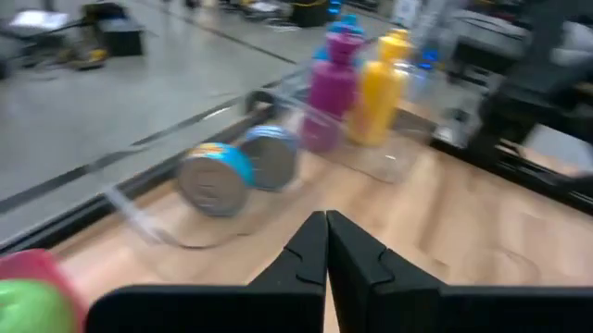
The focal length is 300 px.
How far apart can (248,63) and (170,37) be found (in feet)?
3.21

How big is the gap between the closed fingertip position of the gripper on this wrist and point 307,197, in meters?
0.32

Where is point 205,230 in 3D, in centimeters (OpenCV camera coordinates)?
(-11.0, 7.2, 35.2)

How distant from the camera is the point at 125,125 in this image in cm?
192.0

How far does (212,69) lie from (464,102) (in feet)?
8.24

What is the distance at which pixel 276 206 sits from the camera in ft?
1.32

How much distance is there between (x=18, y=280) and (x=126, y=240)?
0.348ft

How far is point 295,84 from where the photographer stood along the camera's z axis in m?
0.49

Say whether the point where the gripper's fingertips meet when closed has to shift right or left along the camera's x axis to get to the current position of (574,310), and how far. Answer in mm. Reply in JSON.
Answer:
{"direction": "right", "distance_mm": 23}

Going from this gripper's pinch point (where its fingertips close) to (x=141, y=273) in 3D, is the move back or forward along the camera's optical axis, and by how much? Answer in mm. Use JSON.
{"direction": "forward", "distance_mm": 189}

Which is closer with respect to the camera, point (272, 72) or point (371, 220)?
point (371, 220)

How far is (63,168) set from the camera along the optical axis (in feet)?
5.06

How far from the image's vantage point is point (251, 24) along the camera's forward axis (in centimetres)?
415.5

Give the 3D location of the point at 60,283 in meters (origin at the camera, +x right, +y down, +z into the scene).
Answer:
(-0.179, 0.086, 0.222)

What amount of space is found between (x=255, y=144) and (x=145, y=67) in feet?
8.89

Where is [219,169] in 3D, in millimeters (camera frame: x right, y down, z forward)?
(-88, 0, 332)

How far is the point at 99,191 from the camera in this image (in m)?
0.35

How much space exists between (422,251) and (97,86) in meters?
2.60

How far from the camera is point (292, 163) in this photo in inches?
15.47

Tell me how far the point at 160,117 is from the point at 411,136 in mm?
1933

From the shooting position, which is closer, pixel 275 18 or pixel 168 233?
pixel 168 233

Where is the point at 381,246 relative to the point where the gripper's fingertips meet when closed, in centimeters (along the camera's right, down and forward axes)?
(1.1, 0.1, -3.3)

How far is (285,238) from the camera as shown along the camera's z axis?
0.36m

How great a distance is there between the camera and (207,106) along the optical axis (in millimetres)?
2274

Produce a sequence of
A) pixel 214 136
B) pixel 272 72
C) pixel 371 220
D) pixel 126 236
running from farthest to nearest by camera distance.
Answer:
pixel 272 72, pixel 214 136, pixel 371 220, pixel 126 236

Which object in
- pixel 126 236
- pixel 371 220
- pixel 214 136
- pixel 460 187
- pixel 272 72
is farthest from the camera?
pixel 272 72

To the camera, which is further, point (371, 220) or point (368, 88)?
point (368, 88)
